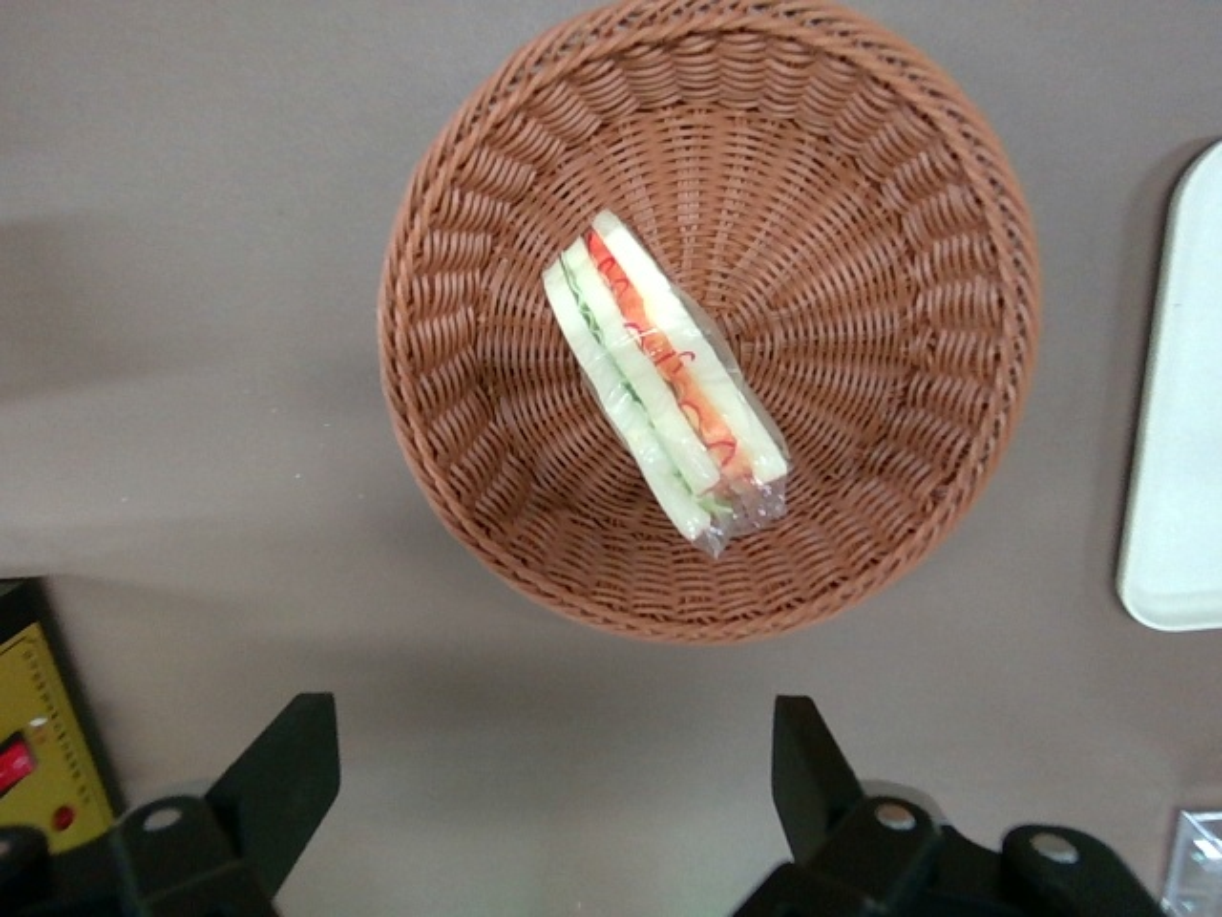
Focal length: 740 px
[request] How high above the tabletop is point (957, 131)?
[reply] About 6.1 centimetres
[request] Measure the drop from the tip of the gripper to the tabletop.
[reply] About 24.7 centimetres
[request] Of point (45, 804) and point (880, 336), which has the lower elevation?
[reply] Point (880, 336)
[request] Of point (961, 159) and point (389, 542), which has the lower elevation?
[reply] Point (389, 542)
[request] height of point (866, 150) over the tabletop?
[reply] About 2.4 centimetres
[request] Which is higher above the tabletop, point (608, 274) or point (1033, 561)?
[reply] Point (608, 274)
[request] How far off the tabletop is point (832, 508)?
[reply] About 1.9 centimetres
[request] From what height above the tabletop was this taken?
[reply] About 38.3 centimetres
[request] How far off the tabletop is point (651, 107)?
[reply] About 1.5 centimetres
